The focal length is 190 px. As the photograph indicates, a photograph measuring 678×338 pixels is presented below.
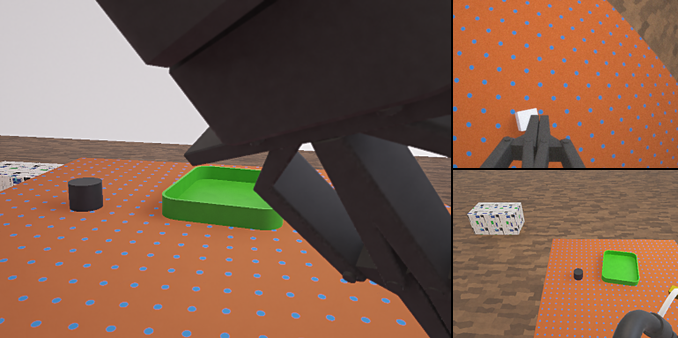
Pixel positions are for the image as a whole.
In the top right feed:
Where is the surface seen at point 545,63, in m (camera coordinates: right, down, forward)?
(-0.030, -0.030, 0.289)

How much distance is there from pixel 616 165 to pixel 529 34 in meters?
0.26

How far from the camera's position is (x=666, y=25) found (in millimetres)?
1490

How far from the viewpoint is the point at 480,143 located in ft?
0.76

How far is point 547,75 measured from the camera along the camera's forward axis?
0.938 ft

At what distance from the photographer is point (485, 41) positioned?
26.0cm

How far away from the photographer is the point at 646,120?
13.45 inches

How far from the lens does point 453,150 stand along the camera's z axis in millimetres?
215

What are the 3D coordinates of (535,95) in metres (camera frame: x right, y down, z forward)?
(-0.042, 0.017, 0.273)

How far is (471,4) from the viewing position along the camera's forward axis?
10.26 inches

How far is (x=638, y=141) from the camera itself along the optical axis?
0.33 m
